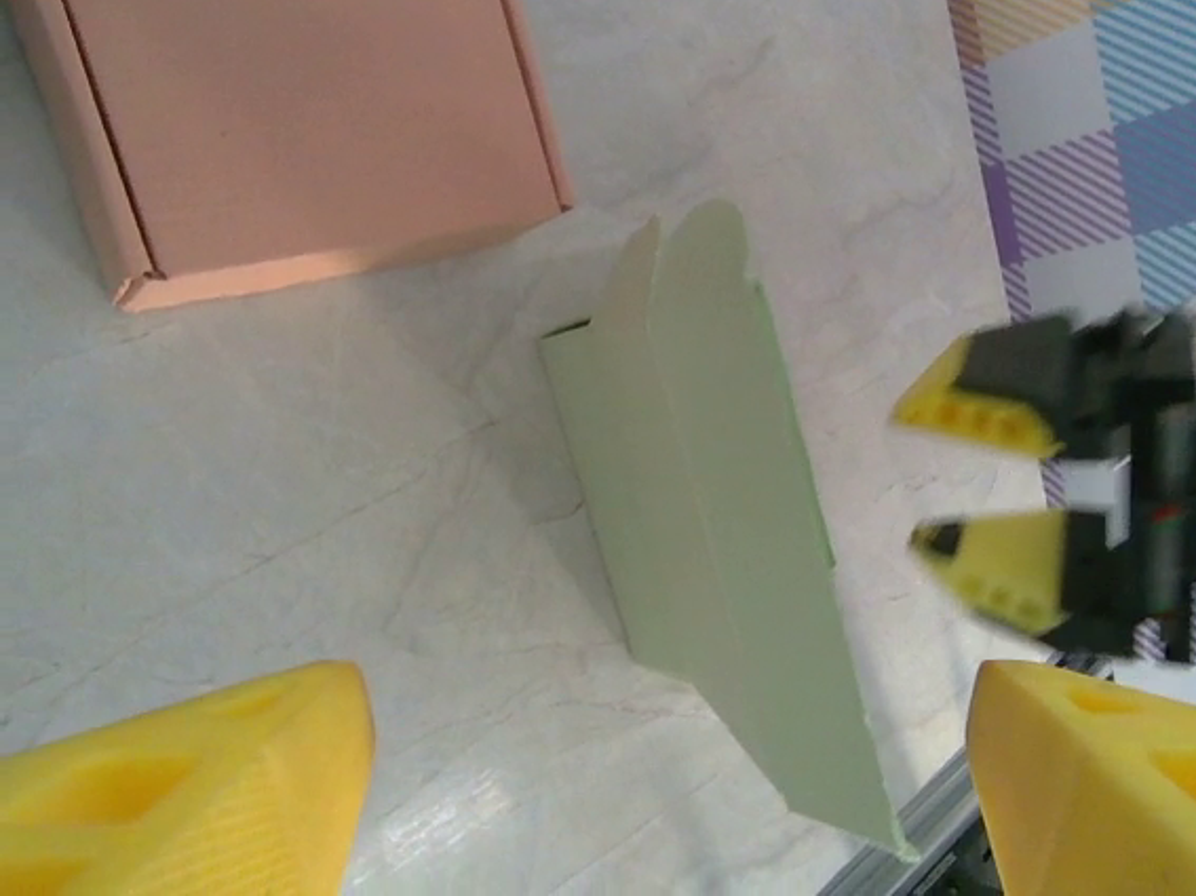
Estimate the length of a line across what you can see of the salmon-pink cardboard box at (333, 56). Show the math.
True size: about 15.6 cm
Opposite edges: (49, 110), (523, 21)
Size in pixels = sqrt((523 - 49)^2 + (110 - 21)^2) = 482 px
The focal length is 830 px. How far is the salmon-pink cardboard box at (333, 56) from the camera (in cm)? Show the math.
Depth = focal length * true size / size in pixels = 830 * 15.6 / 482 = 26.9 cm
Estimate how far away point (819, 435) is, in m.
0.473
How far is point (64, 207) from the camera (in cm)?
24.2
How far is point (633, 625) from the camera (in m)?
0.353
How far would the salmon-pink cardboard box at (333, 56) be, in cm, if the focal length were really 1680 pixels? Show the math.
Depth = focal length * true size / size in pixels = 1680 * 15.6 / 482 = 54.4 cm
